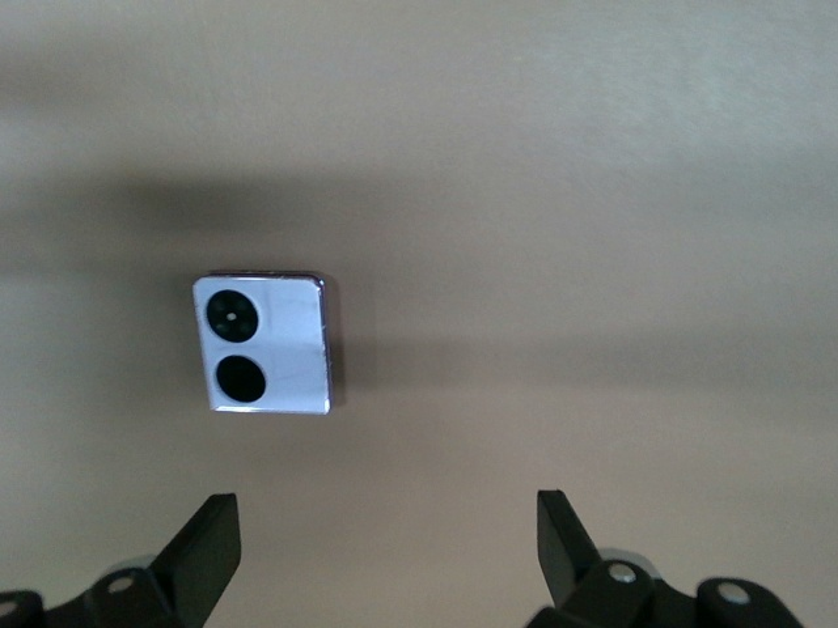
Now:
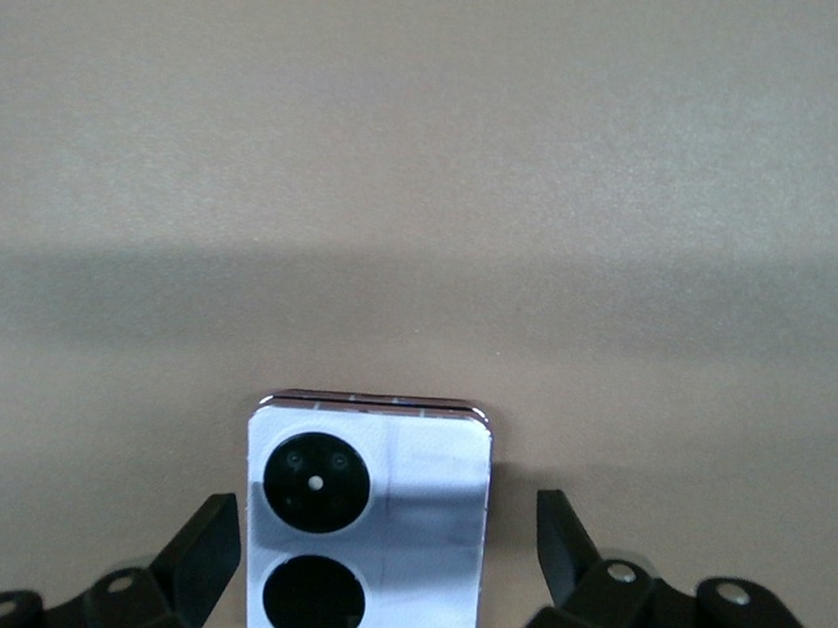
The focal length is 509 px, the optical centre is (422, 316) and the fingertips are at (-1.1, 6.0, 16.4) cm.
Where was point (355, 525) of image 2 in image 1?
[255, 338]
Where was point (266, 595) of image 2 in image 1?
[216, 376]
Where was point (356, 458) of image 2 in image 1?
[250, 303]
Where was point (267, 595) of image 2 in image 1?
[217, 376]
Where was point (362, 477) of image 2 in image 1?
[255, 312]
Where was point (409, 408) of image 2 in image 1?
[276, 275]
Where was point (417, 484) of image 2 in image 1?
[283, 316]
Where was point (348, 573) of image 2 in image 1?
[256, 364]
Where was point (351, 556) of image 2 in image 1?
[256, 355]
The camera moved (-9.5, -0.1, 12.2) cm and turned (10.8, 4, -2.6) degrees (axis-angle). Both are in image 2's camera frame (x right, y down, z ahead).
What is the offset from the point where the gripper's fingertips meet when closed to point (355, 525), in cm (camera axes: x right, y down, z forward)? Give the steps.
Same point in image 1: (255, 338)
Lens distortion: small
Corrected for the turn = (255, 338) rotated by (-10.8, -4, 2.6) degrees = (207, 429)
Disparity in x = 207 - 355 = -148 px
Pixels from centre = 207 - 422 = -215 px
Depth = (focal length * move right - pixels from centre * move ahead) / disparity = (509 * (-9.5) - (-215) * 12.2) / (-148) = (-4835.5 - (-2623)) / (-148) = -2212.5 / (-148) = 14.9 cm
Right of the camera = (x - centre x) * depth / focal length = (355 - 422) * 14.9 / 509 = -2.0 cm
Down from the camera = (y - centre y) * depth / focal length = (525 - 316) * 14.9 / 509 = 6.1 cm
From the fingertips = (right, down, depth) - fingertips = (-2.0, 6.1, 14.9) - (-1.1, 6.0, 16.4) = (-0.9, 0.1, -1.5) cm
If I closed now, would that point be between the fingertips? yes
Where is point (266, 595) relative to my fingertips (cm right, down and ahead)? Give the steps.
Same point in image 1: (216, 376)
Lens distortion: small
Corrected for the turn = (216, 376) rotated by (-10.8, -4, 2.6) degrees = (159, 469)
Disparity in y = 469 - 595 = -126 px
Pixels from centre = 469 - 316 = 153 px
Depth = (focal length * move down - pixels from centre * move ahead) / disparity = (509 * (-0.1) - 153 * 12.2) / (-126) = (-50.9 - 1866.6) / (-126) = -1917.5 / (-126) = 15.2 cm
Right of the camera ~ -4.7 cm
Down from the camera ~ 8.5 cm
From the fingertips = (right, down, depth) - fingertips = (-4.7, 8.5, 15.2) - (-1.1, 6.0, 16.4) = (-3.6, 2.5, -1.2) cm
If I closed now, would that point be between the fingertips? no
